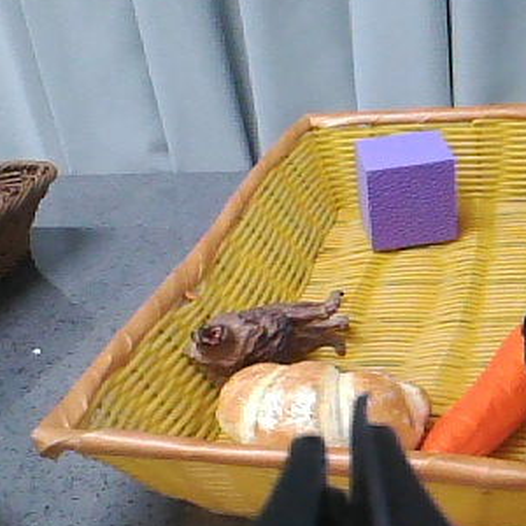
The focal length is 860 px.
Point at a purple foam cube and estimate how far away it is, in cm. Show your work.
Pixel: (407, 169)
Endpoints: (402, 134), (413, 244)
Size in the image = sqrt((413 - 402)^2 + (244 - 134)^2) = 111 px
Physical size ≈ 7.8 cm
Depth = focal length * physical size / size in the image = 860 * 7.8 / 111 = 60.4 cm
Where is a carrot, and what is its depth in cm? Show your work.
Pixel: (493, 409)
Endpoints: (470, 387), (518, 427)
Size in the image = sqrt((518 - 470)^2 + (427 - 387)^2) = 62 px
Physical size ≈ 2.8 cm
Depth = focal length * physical size / size in the image = 860 * 2.8 / 62 = 38.8 cm
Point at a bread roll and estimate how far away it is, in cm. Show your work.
Pixel: (270, 404)
Endpoints: (220, 403), (428, 405)
Size in the image = sqrt((428 - 220)^2 + (405 - 403)^2) = 208 px
Physical size ≈ 9.4 cm
Depth = focal length * physical size / size in the image = 860 * 9.4 / 208 = 38.9 cm
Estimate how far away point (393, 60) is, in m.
0.754
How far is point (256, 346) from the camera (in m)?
0.427
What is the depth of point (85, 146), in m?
0.871
